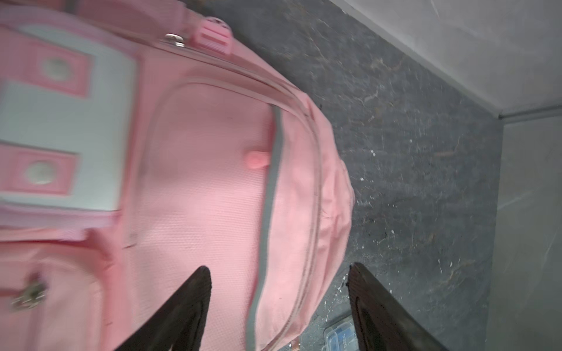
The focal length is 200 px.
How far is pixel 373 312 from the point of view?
73 millimetres

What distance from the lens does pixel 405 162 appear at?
15.44 inches

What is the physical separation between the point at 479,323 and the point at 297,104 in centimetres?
67.8

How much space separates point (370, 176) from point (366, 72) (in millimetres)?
177

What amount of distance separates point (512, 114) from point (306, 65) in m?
0.658

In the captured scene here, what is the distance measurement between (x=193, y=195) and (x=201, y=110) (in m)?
0.068

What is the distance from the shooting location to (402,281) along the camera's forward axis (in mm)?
381

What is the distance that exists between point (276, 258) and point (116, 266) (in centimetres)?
12.7

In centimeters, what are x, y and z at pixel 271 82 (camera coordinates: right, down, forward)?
(-1.0, -8.9, 22.1)

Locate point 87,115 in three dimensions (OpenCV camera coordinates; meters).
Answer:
(-0.127, -0.032, 0.129)

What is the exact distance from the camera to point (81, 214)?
5.14 inches

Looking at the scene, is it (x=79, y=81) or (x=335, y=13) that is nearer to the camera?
(x=79, y=81)

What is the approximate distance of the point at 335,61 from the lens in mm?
333

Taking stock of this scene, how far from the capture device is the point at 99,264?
144 mm

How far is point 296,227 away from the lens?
0.201 m

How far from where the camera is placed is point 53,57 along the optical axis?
121 millimetres

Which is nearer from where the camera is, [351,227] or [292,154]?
[292,154]

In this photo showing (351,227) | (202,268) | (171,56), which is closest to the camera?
(202,268)

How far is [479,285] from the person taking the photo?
19.11 inches

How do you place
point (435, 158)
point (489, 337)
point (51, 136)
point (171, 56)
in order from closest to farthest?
point (51, 136) < point (171, 56) < point (435, 158) < point (489, 337)

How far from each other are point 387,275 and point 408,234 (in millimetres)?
88

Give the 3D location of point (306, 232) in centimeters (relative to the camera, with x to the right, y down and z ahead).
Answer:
(2.7, 6.5, 20.7)

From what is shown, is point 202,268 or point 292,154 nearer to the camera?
point 202,268
